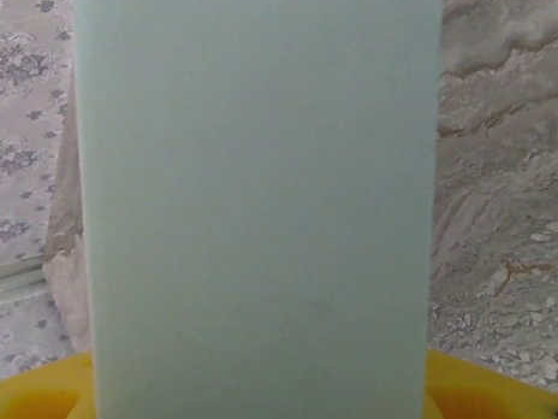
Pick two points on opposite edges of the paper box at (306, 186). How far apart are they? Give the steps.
Actual size ≈ 4.2 cm
Edge pixels: (82, 186), (433, 186)
Size in the image = 433 - 82 = 351 px
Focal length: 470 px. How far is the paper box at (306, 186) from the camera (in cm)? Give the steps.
Distance from the camera = focal length · actual size / size in the image = 470 · 4.2 / 351 = 5.6 cm
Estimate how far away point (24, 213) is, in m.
0.55
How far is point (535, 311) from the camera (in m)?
0.14
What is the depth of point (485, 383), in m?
0.07
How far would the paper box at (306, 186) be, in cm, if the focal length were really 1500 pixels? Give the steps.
Distance from the camera = focal length · actual size / size in the image = 1500 · 4.2 / 351 = 17.9 cm
